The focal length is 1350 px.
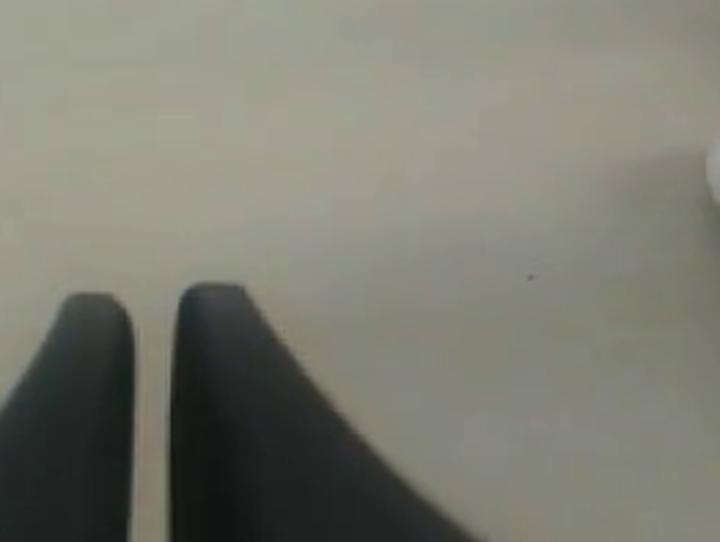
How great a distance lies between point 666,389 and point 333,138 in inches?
4.84

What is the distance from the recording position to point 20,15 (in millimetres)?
460

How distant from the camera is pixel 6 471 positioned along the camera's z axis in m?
0.085

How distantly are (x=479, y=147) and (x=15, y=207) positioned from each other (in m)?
0.138

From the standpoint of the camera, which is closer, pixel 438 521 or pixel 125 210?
pixel 438 521

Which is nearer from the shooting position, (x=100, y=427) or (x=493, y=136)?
(x=100, y=427)

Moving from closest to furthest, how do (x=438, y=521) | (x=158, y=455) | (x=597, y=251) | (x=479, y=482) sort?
(x=438, y=521) < (x=158, y=455) < (x=479, y=482) < (x=597, y=251)

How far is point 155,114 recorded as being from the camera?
0.418 meters

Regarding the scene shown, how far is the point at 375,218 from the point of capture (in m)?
0.383

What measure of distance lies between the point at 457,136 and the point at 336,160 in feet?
0.125

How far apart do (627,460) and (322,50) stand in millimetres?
178

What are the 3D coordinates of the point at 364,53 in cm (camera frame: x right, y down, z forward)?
(0.2, -7.1, 44.4)

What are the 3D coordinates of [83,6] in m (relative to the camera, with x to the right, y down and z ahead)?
(-0.096, -0.092, 0.464)

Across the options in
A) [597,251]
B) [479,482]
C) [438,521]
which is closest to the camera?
[438,521]

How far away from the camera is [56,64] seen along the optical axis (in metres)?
0.437

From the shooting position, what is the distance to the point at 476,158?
40.5 centimetres

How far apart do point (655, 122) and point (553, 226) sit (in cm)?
6.0

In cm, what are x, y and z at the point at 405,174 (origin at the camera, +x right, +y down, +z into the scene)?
(1.3, -2.8, 39.9)

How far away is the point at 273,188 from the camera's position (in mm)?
392

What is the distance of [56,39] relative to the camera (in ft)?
1.472

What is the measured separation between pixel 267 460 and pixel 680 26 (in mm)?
399

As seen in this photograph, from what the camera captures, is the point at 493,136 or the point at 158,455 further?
the point at 493,136

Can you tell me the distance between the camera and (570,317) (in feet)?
1.175
